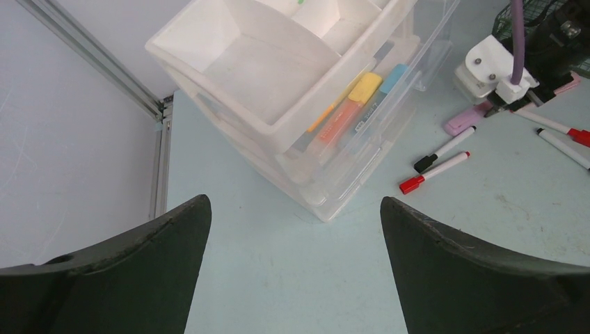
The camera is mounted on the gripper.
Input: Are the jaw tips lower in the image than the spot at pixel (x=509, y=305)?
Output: No
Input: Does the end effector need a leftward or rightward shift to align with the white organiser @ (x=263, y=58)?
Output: left
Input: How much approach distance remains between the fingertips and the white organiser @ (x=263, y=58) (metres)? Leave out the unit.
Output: 0.211
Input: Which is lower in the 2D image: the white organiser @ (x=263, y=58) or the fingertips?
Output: The fingertips
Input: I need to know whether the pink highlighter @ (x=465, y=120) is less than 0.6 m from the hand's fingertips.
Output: Yes
